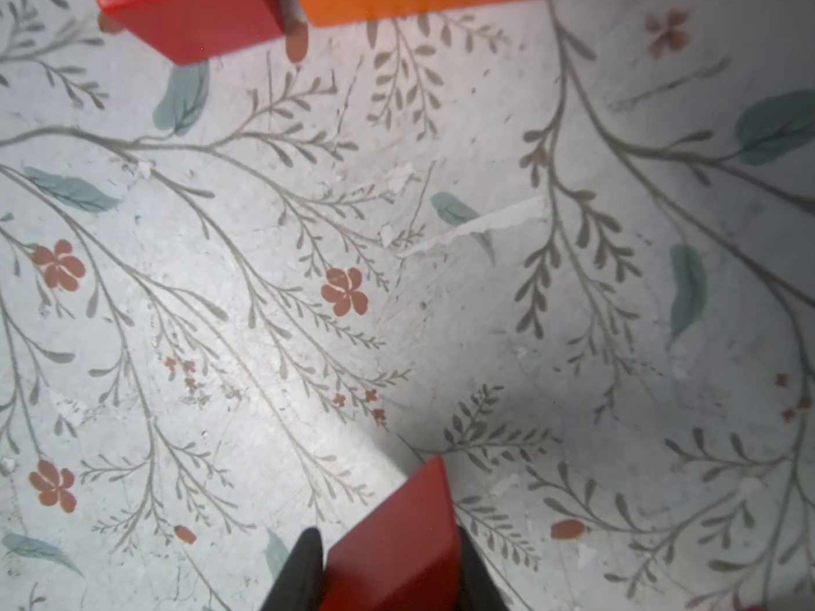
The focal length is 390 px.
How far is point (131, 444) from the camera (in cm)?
13.1
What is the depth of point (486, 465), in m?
0.125
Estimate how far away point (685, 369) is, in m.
0.114
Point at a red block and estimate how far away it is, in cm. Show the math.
Location: (196, 24)
Endpoints: (122, 26), (281, 26)
Apparent span = 281 - 122 = 159 px
Physical span ≈ 3.4 cm
Depth = focal length · physical span / apparent span = 390 · 3.4 / 159 = 8.3 cm
